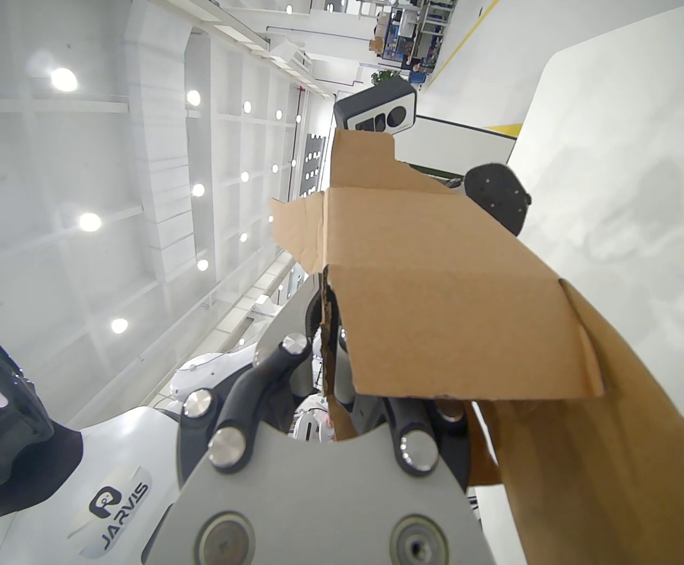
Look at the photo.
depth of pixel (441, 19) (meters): 3.46
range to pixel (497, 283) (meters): 0.08
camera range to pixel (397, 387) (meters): 0.06
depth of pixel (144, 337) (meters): 4.10
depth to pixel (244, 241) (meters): 5.81
